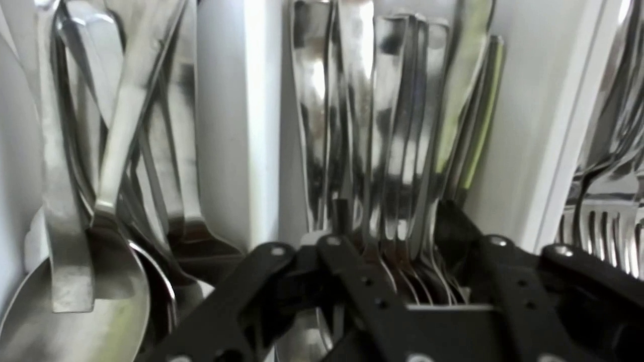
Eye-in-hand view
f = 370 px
Query: Can you measure the surface at 217,132 to the surface at 392,318? Tell me briefly.
Result: About 0.124 m, straight-line.
Query: For this photo, is the surface at 185,26 or the surface at 220,146 closer to the camera? Answer in a sentence.
Result: It's the surface at 185,26.
Query: What is the depth value of the surface at 607,121? Answer in a sentence.
Result: It's about 0.183 m away.
Query: Give the 3D distance separating the surface at 220,146 and the surface at 368,314. Tell me briefly.
Result: 0.118 m or so.
Query: What's the z-distance of the surface at 217,132 from the camera? Tell me briefly.
Result: Close to 0.172 m.
Query: The surface at 392,318 — depth? Tell me briefly.
Result: 0.082 m or so.
